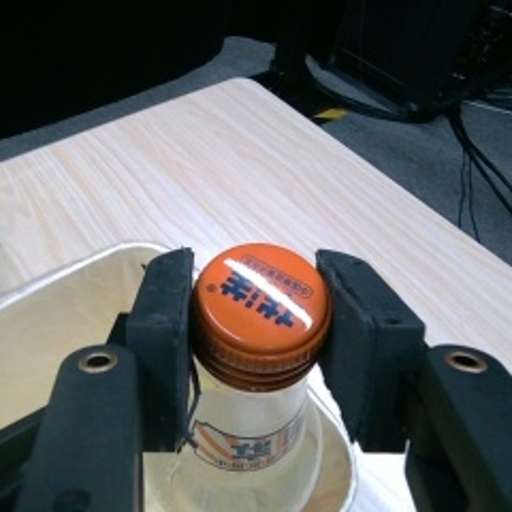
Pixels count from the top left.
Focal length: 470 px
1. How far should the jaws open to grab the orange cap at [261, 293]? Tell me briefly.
To grasp the orange cap at [261, 293], the gripper must open about 25 mm.
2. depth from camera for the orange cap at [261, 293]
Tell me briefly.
The distance from the camera to the orange cap at [261, 293] is 89 mm.
